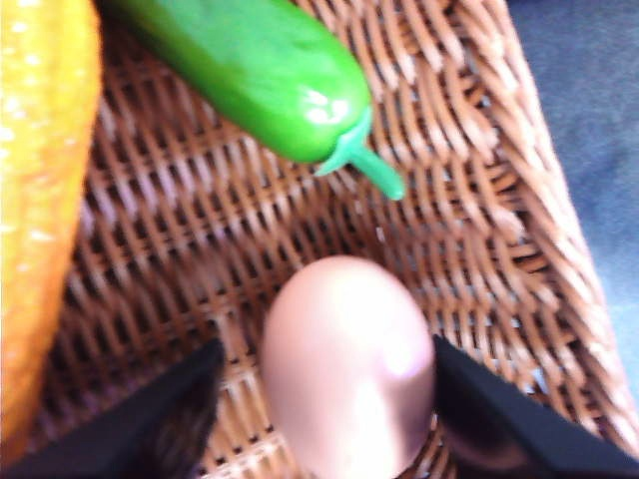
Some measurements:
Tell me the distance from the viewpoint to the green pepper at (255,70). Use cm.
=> about 10.4 centimeters
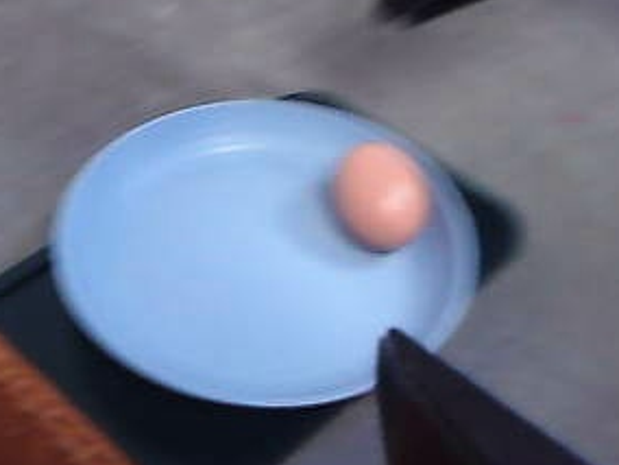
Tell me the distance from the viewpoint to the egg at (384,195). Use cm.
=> about 51.4 centimeters
